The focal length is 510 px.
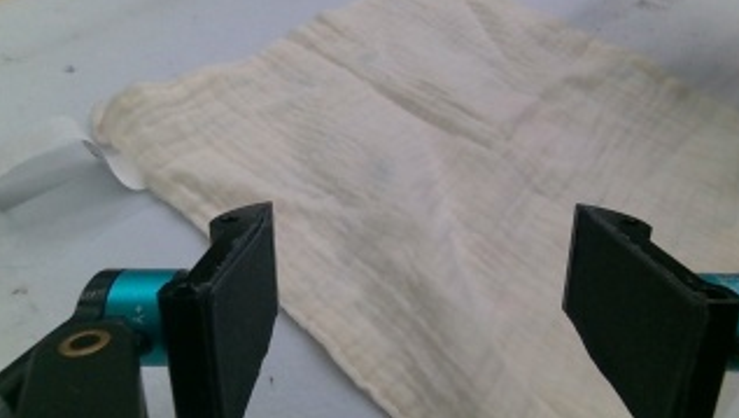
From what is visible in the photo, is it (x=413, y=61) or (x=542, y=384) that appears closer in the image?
(x=542, y=384)

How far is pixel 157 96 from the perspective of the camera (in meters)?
0.273

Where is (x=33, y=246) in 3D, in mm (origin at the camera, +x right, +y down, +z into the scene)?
(-138, 15, 207)

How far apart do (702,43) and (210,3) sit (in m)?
0.364

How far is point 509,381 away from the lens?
7.42 inches

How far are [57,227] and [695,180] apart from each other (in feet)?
1.050

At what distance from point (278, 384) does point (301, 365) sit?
0.011m

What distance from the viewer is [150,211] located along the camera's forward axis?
0.738 feet

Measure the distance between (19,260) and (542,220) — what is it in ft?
0.751

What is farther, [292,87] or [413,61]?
[413,61]

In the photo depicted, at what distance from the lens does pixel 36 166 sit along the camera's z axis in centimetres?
22.5

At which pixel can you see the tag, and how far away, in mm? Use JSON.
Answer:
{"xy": [43, 164], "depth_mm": 227}

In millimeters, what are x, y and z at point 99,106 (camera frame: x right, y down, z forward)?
(-141, -54, 263)

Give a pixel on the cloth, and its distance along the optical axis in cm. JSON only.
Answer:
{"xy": [462, 145], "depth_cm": 27.5}

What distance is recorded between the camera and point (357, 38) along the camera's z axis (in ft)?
1.100

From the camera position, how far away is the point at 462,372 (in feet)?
0.620

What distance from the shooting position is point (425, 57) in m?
0.330

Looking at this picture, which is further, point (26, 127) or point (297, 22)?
point (297, 22)

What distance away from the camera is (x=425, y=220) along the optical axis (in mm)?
237
